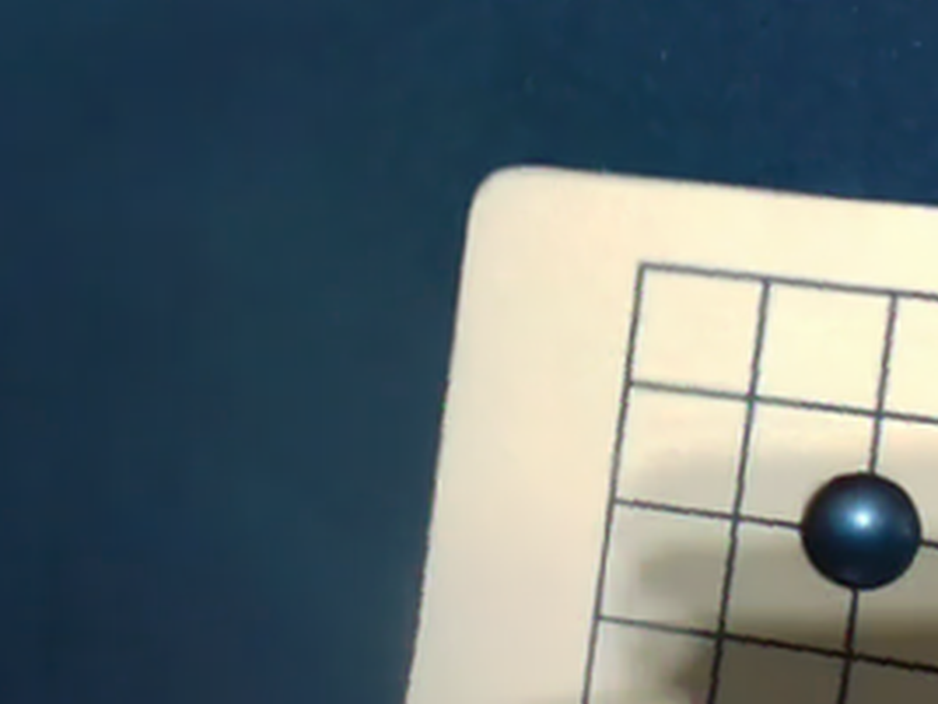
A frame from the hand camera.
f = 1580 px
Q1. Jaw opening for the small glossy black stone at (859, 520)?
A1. 21 mm

